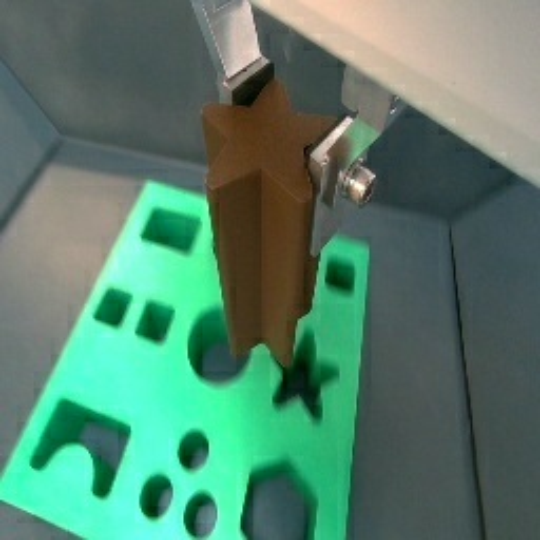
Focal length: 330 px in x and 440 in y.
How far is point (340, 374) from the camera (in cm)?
26.4
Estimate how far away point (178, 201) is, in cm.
33.9
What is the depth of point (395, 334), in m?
0.34
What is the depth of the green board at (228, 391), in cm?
25.7
